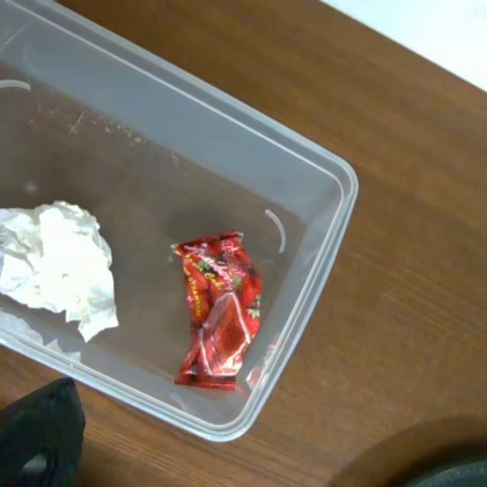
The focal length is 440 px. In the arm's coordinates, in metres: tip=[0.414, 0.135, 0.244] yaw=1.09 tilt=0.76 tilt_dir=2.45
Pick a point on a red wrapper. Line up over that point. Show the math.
Red wrapper: at (223, 282)
Going straight down, the gripper lands at: (234, 379)
Offset right in the picture ≈ -0.011 m
Offset up in the picture ≈ 0.068 m
Picture right, in the arm's axes = (cos(yaw), sin(yaw)) = (cos(1.09), sin(1.09)) = (0.462, 0.887)
Picture up, in the arm's axes = (-sin(yaw), cos(yaw)) = (-0.887, 0.462)
Move = offset right × picture right + offset up × picture up = -0.011 × (0.462, 0.887) + 0.068 × (-0.887, 0.462) = (-0.065, 0.022) m
Goal = tip + move = (0.414, 0.135) + (-0.065, 0.022) = (0.349, 0.157) m
Length of the move = √((-0.065)² + 0.022²) = 0.069 m
Lined up before moving (within 0.02 m)? 0.069 ≥ 0.02, so no
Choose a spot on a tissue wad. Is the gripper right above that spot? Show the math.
Tissue wad: at (52, 275)
Going straight down, the gripper lands at: (234, 379)
Offset right in the picture ≈ -0.125 m
Offset up in the picture ≈ 0.065 m
Picture right, in the arm's axes = (cos(yaw), sin(yaw)) = (cos(1.09), sin(1.09)) = (0.462, 0.887)
Picture up, in the arm's axes = (-sin(yaw), cos(yaw)) = (-0.887, 0.462)
Move = offset right × picture right + offset up × picture up = -0.125 × (0.462, 0.887) + 0.065 × (-0.887, 0.462) = (-0.115, -0.081) m
Goal = tip + move = (0.414, 0.135) + (-0.115, -0.081) = (0.299, 0.054) m
Length of the move = √((-0.115)² + (-0.081)²) = 0.141 m
Lined up (within 0.02 m)? 0.141 ≥ 0.02, so no
